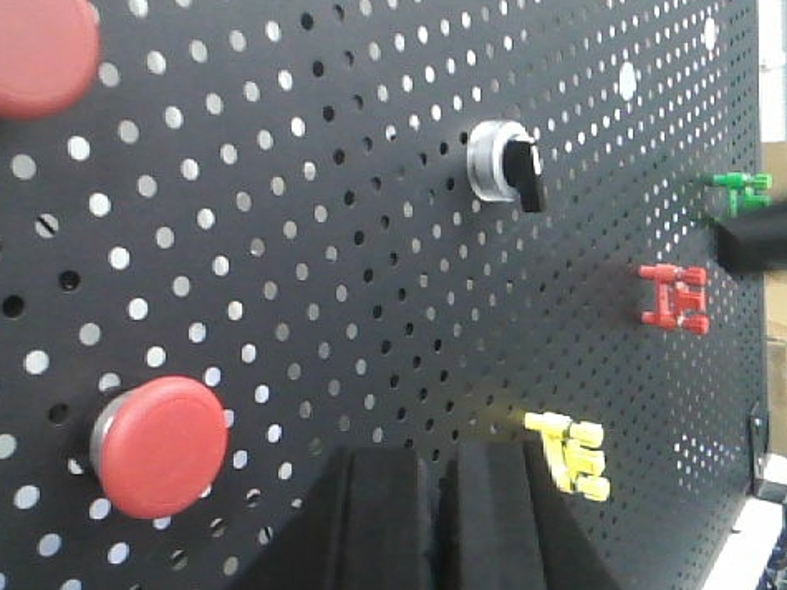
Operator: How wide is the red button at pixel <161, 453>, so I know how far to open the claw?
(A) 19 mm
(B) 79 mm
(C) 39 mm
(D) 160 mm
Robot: (C)
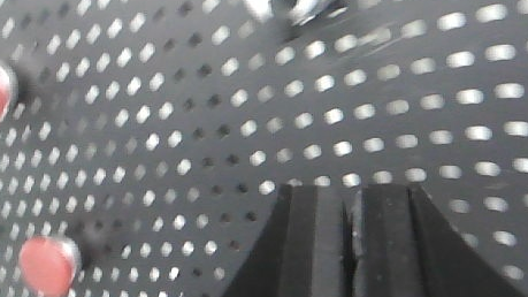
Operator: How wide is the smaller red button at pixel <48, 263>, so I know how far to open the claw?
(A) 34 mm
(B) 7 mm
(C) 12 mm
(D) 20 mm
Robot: (A)
